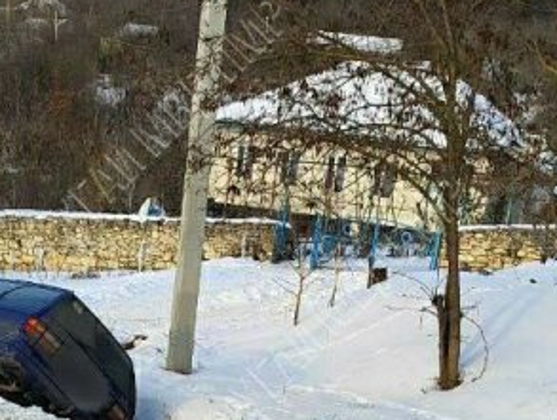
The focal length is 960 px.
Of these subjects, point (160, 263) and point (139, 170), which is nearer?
point (160, 263)

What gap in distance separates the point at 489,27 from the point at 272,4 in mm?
2276

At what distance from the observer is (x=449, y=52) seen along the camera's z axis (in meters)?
10.6

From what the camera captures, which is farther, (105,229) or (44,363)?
(105,229)

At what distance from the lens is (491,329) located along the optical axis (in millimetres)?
13304

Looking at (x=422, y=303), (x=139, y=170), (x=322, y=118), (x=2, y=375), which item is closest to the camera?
(x=2, y=375)

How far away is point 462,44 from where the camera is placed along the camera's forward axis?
1063 centimetres

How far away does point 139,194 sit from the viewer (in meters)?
38.4

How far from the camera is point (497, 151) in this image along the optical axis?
10594 millimetres

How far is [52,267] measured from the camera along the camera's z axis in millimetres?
28454

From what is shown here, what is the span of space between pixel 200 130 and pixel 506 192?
357 cm

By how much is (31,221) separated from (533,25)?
20858 millimetres

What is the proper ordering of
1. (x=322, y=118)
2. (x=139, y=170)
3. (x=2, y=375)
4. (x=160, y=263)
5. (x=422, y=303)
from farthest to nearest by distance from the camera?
(x=139, y=170) → (x=160, y=263) → (x=422, y=303) → (x=322, y=118) → (x=2, y=375)

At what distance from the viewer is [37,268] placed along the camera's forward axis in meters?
28.2

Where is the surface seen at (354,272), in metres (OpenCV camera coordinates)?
(1.79, 1.50, 22.73)

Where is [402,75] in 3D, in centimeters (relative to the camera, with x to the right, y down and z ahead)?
(136, -147, 1087)

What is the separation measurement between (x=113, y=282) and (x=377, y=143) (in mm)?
14350

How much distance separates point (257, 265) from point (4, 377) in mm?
17757

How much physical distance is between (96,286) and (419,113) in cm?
1381

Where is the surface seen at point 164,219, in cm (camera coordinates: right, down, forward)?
(-338, 30, 2823)

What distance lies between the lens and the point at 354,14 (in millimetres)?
11006

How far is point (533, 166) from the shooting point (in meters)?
10.4

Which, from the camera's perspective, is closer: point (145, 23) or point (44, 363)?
point (44, 363)
